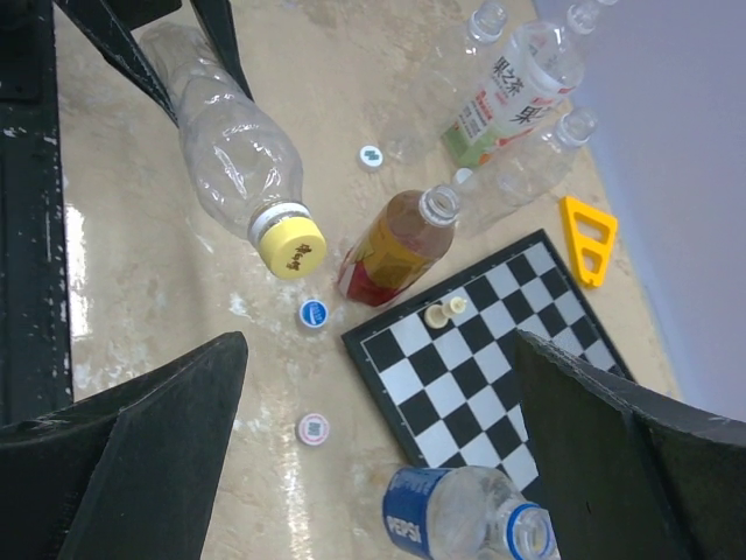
If two balls were rolled at equal speed straight from the camera, one to the bottle at (245, 166) and one to the white cap at (311, 431), which object would be hit first, the bottle at (245, 166) or the white cap at (311, 431)?
the bottle

Is the gripper's right side, from the camera's view, the side facing the white cap at (311, 431)?
no

If the bottle at (245, 166) slid straight toward the gripper, which way would it move across this image, right or left?
right

